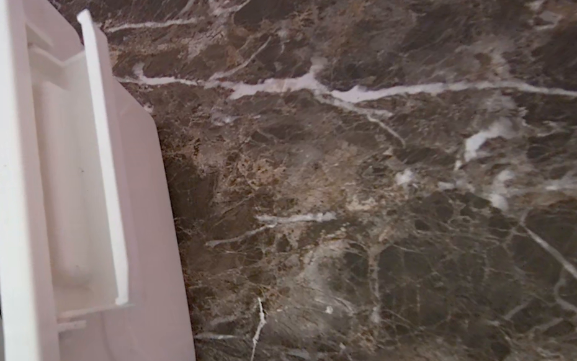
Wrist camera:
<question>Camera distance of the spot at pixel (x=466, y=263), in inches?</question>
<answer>Depth: 9.8in.</answer>
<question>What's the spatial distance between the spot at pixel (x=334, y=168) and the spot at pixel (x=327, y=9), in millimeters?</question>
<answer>About 97mm, straight-line.</answer>
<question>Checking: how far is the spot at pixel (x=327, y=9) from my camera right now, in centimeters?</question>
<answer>29.2cm, roughly.</answer>
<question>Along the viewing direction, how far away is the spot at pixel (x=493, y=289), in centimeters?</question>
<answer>Estimated at 24.4cm.</answer>
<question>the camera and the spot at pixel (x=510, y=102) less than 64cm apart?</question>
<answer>yes</answer>
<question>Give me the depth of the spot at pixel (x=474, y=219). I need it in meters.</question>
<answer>0.252m or so.</answer>
